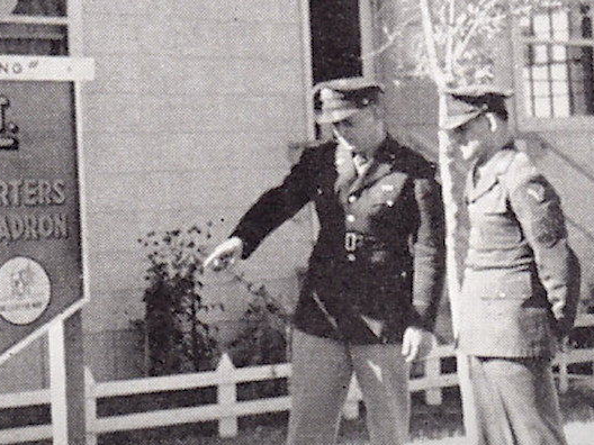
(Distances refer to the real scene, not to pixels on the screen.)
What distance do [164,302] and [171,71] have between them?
133 centimetres

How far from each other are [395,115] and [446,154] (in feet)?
5.51

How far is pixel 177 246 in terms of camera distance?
6718 mm

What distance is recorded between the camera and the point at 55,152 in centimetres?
370

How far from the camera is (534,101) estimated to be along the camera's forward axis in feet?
26.0

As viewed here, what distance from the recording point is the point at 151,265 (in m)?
6.66

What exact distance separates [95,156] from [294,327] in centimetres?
293

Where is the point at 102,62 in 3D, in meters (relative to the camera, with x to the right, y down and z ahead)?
(-1.06, -0.87, 6.79)

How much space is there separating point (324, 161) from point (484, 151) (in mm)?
554

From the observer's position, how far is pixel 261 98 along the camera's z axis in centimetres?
712

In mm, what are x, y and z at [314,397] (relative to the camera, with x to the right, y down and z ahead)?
(56, 560, 4003)

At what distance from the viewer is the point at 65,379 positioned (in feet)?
12.9

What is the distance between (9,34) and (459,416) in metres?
3.11

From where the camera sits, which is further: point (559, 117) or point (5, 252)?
point (559, 117)

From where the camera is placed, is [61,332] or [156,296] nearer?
[61,332]

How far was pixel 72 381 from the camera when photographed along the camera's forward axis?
12.9 ft

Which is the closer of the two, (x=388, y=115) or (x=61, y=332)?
(x=61, y=332)

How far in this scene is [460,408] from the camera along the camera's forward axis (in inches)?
262

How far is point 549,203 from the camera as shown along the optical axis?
3.69 m

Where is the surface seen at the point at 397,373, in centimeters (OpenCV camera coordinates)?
(32, 48, 402)

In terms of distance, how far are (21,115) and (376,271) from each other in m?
1.22
